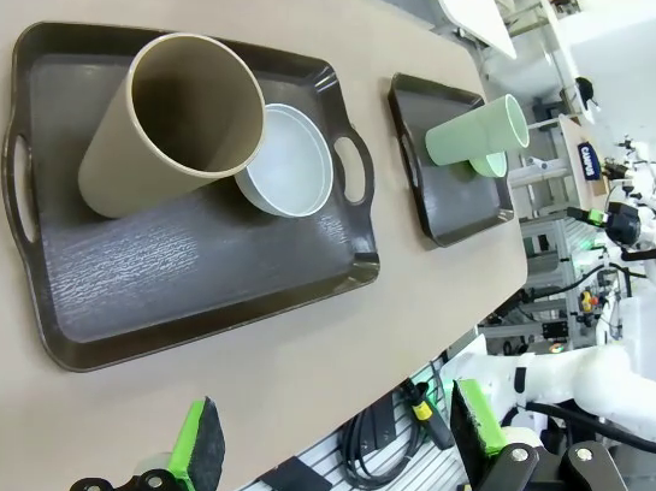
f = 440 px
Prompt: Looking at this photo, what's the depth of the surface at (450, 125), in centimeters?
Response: It's about 68.2 centimeters away.

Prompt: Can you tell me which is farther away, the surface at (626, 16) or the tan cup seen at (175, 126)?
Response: I'd go with the surface at (626, 16).

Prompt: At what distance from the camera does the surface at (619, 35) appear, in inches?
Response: It's 122.4 inches away.

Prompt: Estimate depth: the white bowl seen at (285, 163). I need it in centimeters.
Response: The depth is 45.3 centimeters.

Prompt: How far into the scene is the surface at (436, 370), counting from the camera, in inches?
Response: About 35.8 inches.

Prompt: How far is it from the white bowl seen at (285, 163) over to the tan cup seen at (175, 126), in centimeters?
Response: Approximately 16.6 centimeters.

